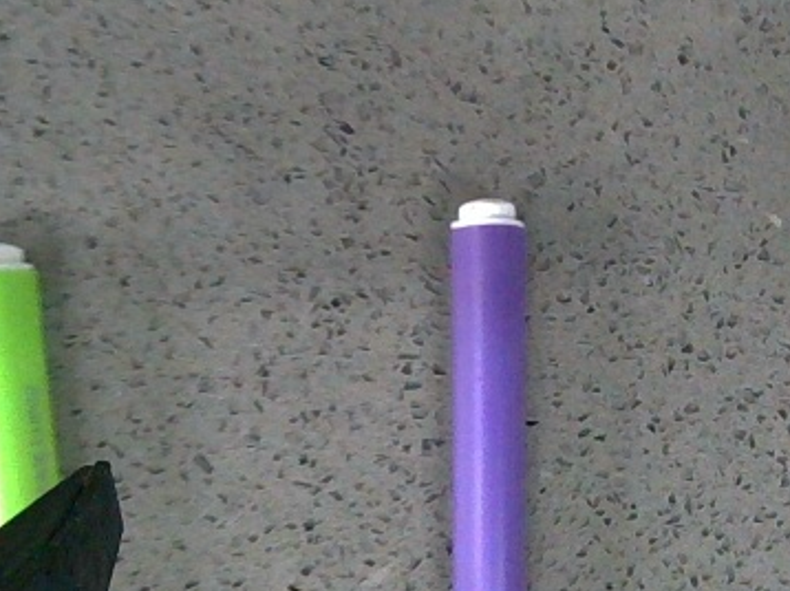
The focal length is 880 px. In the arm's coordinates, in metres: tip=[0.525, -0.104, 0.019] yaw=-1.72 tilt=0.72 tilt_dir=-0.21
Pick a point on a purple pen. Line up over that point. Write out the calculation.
Purple pen: at (493, 479)
Where the gripper would land: (398, 495)
Offset right in the image ~ 0.019 m
Offset up in the image ~ 0.004 m
Image right, in the arm's axes = (cos(yaw), sin(yaw)) = (cos(-1.72), sin(-1.72)) = (-0.149, -0.989)
Image up, in the arm's axes = (-sin(yaw), cos(yaw)) = (0.989, -0.149)
Move = offset right * image right + offset up * image up = 0.019 * (-0.149, -0.989) + 0.004 * (0.989, -0.149) = (0.001, -0.019) m
Target = tip + move = (0.525, -0.104) + (0.001, -0.019) = (0.526, -0.123) m
Distance to move = sqrt(0.001**2 + (-0.019)**2) = 0.019 m
Lined up already (within 0.02 m)? 0.019 < 0.02, so yes
